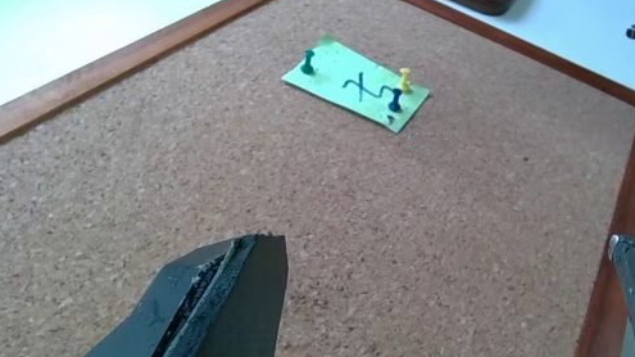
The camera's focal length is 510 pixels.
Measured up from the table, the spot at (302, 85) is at 0 centimetres.
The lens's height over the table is 16 centimetres.
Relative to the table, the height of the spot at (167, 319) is 10 centimetres.
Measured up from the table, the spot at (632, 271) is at 10 centimetres.
